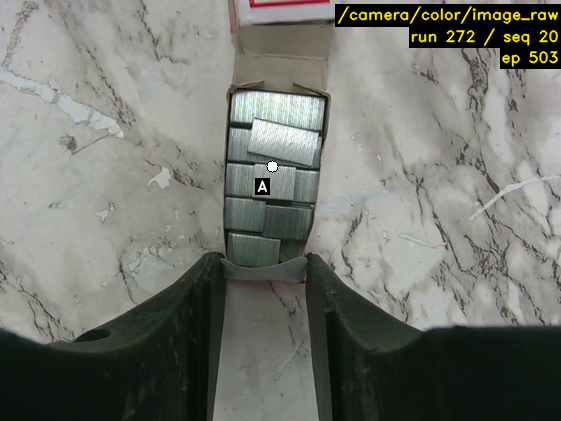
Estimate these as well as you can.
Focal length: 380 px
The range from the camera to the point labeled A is 13.5 cm.
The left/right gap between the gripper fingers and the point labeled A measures 0.3 cm right.
